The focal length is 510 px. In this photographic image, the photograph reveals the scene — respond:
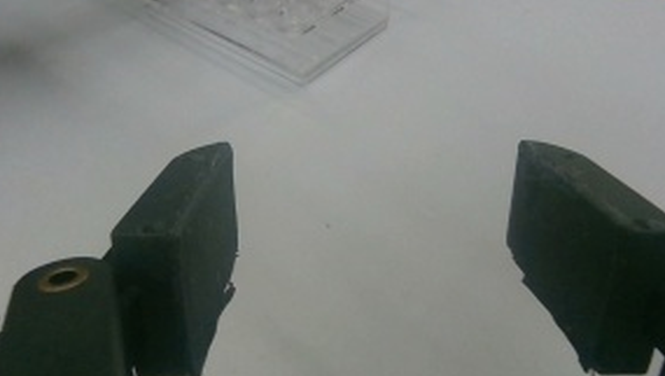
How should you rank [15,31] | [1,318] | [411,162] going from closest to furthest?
[1,318], [411,162], [15,31]

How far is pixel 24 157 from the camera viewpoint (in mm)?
257

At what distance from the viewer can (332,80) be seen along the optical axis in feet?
0.95

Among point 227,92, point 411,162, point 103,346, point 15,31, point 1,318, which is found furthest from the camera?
point 15,31

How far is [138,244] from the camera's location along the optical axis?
2.85 inches

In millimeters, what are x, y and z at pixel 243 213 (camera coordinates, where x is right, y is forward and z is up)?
(-39, 227, -11)

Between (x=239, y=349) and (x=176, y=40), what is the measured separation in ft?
0.71

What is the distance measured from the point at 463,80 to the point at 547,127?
0.177ft

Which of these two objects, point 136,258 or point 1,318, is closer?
point 136,258

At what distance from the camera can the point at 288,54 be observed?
0.977 feet

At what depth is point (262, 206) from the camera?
229 millimetres

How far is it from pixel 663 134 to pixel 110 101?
0.956 ft

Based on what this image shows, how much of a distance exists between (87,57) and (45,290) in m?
0.29

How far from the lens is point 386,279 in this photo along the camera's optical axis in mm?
201

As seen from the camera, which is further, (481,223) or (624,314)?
(481,223)

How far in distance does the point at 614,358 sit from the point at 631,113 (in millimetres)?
222

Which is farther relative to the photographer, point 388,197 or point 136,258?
point 388,197

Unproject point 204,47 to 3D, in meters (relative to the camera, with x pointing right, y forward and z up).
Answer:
(-0.080, 0.316, 0.087)

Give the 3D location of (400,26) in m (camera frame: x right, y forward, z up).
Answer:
(0.043, 0.323, 0.103)

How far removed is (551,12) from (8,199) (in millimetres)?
329

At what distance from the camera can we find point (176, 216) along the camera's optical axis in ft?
0.25

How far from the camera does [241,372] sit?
0.586 ft

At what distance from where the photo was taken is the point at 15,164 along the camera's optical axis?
0.25 meters
